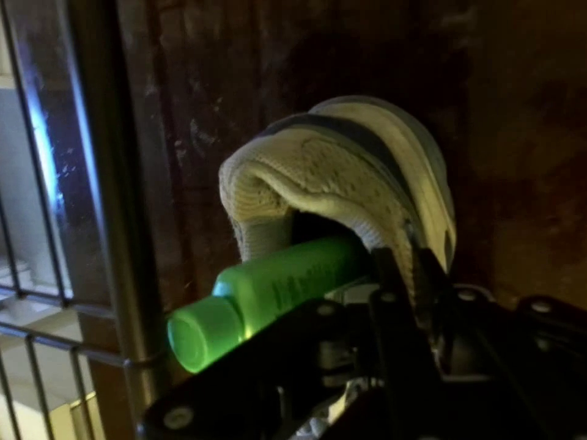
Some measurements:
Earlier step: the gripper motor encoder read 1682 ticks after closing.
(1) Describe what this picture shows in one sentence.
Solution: A green bottle lies partly inside the opening of a light-coloured shoe, with a black gripper close by.
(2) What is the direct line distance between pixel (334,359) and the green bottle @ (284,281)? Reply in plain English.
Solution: The direct distance between pixel (334,359) and the green bottle @ (284,281) works out to 2.1in.
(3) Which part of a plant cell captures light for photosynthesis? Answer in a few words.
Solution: The chloroplast
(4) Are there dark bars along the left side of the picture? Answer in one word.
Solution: Yes
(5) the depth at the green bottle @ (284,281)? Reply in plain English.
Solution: The estimated depth of the green bottle @ (284,281) from the camera is 6.7in.
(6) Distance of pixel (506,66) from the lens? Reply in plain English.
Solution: The camera sees pixel (506,66) at a depth of 8.0in.
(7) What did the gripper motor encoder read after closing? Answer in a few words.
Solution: 1682 ticks
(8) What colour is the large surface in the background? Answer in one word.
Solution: Brown
